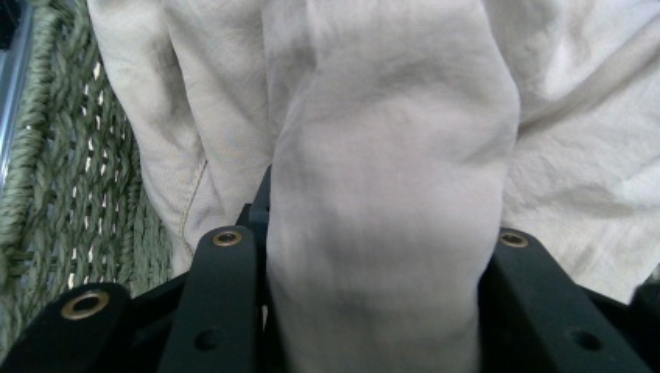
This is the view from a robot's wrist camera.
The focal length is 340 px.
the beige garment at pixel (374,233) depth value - 0.064 metres
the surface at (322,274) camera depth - 0.067 metres
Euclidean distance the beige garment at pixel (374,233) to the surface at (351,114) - 0.025 metres
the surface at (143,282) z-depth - 0.164 metres
